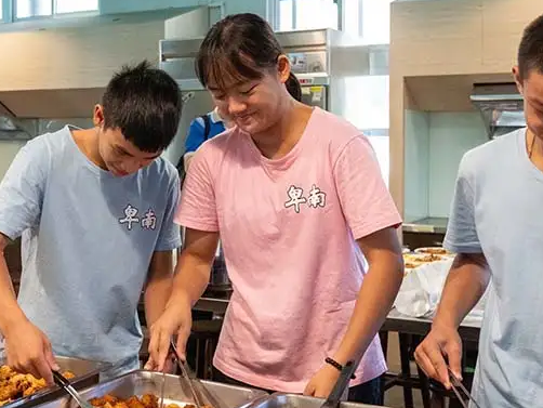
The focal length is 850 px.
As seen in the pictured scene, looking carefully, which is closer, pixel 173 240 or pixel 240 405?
pixel 240 405

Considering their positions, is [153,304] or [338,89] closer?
[153,304]

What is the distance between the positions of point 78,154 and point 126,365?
56 cm

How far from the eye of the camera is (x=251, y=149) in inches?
76.6

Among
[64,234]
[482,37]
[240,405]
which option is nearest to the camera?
[240,405]

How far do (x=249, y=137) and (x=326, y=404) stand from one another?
68cm

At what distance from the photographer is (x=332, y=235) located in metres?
1.87

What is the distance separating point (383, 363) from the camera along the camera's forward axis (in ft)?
6.70

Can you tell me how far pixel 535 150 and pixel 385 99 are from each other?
5.05 m

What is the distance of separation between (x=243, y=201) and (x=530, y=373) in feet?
2.29

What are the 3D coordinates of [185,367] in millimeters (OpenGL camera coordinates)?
(-188, -358, -1835)

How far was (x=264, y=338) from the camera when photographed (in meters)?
1.91

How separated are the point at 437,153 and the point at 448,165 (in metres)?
0.12

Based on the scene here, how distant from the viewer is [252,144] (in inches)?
76.9

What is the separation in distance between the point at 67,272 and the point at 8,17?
6.97 meters

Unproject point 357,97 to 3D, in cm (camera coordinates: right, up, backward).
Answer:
(65, 80, -659)

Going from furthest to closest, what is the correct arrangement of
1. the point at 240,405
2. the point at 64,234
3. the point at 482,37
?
the point at 482,37 > the point at 64,234 > the point at 240,405

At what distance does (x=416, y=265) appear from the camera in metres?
3.65

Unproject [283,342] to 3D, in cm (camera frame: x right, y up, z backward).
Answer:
(3, -31, -189)

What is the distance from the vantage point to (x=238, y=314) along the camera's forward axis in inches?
76.7

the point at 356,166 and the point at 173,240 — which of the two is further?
the point at 173,240

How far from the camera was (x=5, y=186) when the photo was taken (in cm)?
197

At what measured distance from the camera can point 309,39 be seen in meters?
5.92
